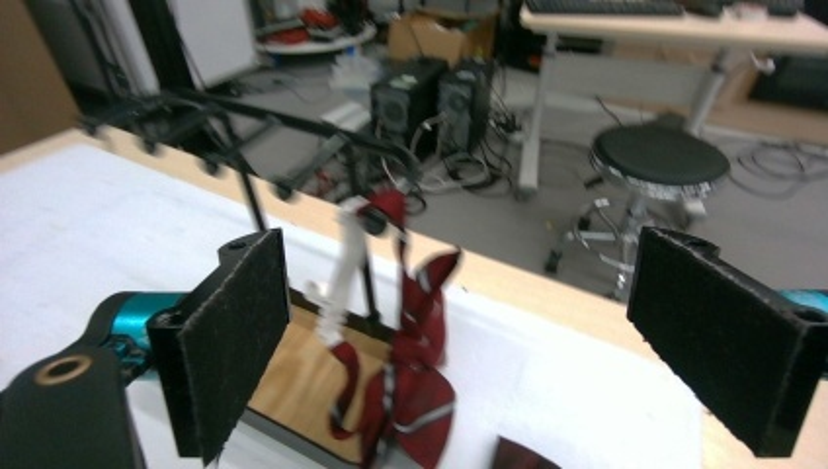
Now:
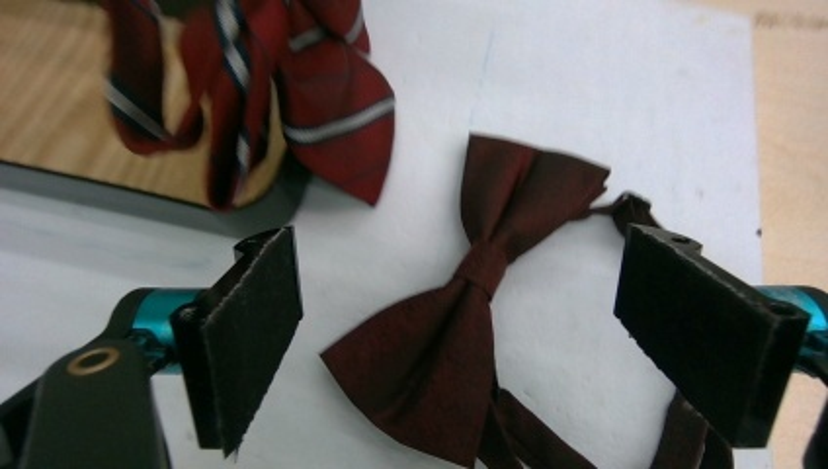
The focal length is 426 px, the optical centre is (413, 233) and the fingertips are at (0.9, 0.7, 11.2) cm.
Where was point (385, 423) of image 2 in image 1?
out of view
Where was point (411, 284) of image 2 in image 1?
out of view
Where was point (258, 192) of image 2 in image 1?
[376, 463]
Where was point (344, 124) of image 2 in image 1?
[425, 418]
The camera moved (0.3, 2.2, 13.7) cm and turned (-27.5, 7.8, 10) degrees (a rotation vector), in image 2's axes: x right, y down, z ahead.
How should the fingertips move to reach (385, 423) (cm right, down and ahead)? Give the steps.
Same point in image 1: out of view, so can't triangulate
Depth by eye ≈ 13.3 cm
Right of the camera = (x - centre x) * depth / focal length = (385 - 413) * 13.3 / 426 = -0.9 cm
Down from the camera = (y - centre y) * depth / focal length = (423 - 233) * 13.3 / 426 = 5.9 cm
Offset = (right, down, depth) - fingertips = (-0.9, 5.9, 13.3) - (0.9, 0.7, 11.2) = (-1.8, 5.2, 2.1) cm
Would the fingertips close on that exact spot? no
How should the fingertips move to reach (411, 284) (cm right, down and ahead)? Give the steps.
Same point in image 1: out of view, so can't triangulate
Depth by eye ≈ 16.0 cm
Right of the camera = (x - centre x) * depth / focal length = (411 - 413) * 16.0 / 426 = -0.1 cm
Down from the camera = (y - centre y) * depth / focal length = (284 - 233) * 16.0 / 426 = 1.9 cm
Offset = (right, down, depth) - fingertips = (-0.1, 1.9, 16.0) - (0.9, 0.7, 11.2) = (-1.0, 1.2, 4.8) cm
Would the fingertips close on that exact spot? no
